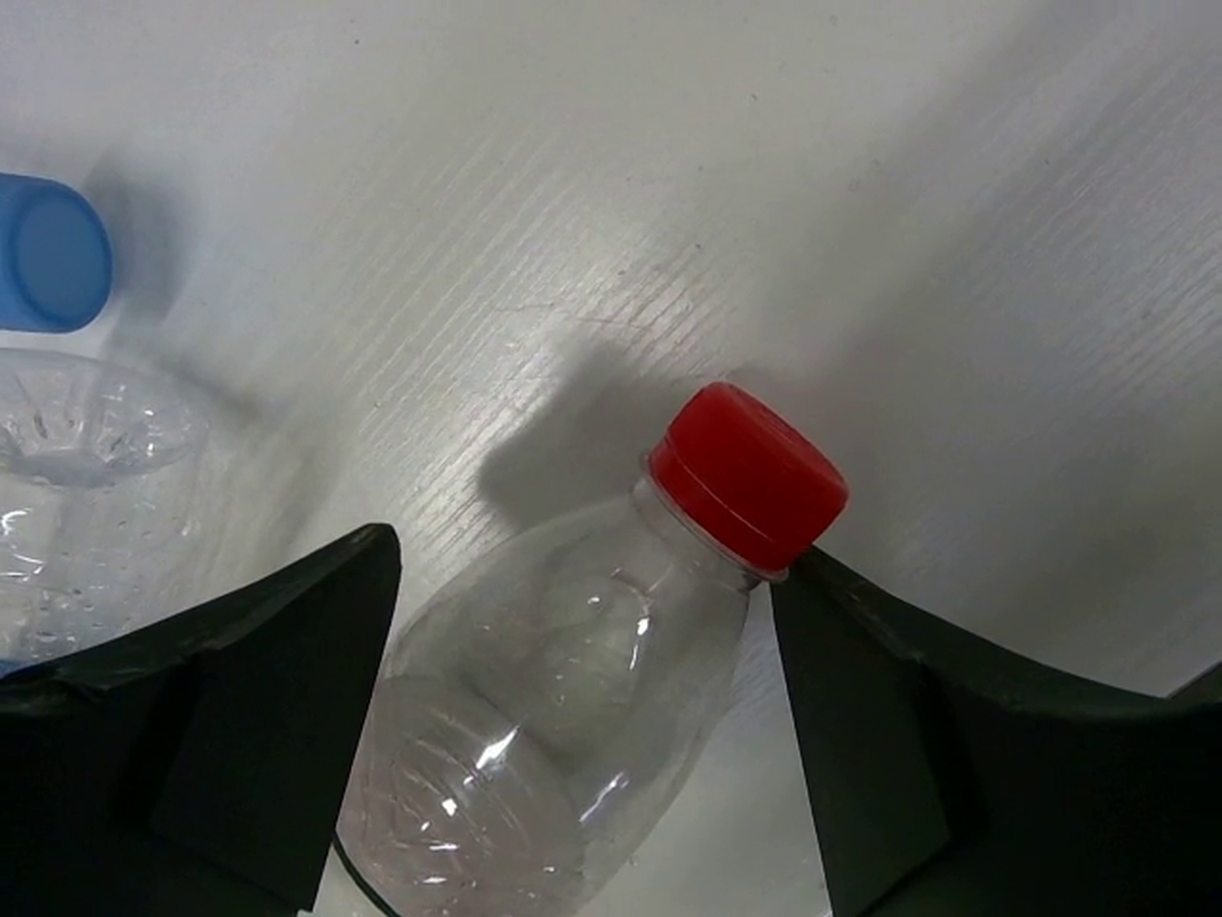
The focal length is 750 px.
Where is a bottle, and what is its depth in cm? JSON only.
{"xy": [548, 702], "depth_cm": 14.3}
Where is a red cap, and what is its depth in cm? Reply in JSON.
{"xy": [745, 476], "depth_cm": 12.3}
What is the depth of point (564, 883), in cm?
15.1
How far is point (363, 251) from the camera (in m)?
0.169
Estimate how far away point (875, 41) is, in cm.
14.1
